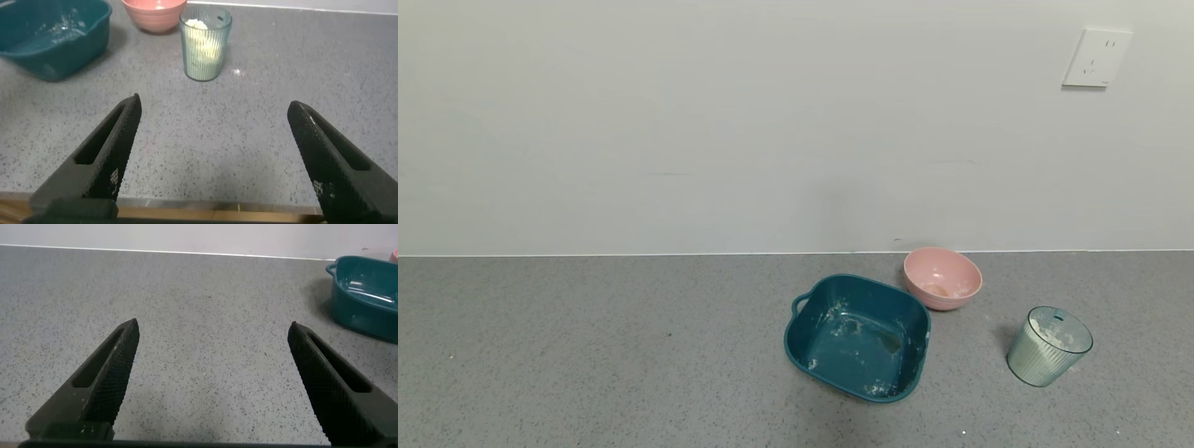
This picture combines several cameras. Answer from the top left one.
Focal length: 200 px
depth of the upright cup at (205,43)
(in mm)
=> 320 millimetres, roughly.
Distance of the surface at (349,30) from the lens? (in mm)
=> 526 millimetres or so.
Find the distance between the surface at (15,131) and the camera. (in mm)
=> Somewhere near 301 millimetres.
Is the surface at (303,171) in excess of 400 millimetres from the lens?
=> No.
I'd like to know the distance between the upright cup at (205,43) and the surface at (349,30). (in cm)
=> That's roughly 45 centimetres.
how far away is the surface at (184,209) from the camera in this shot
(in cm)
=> Close to 24 centimetres.
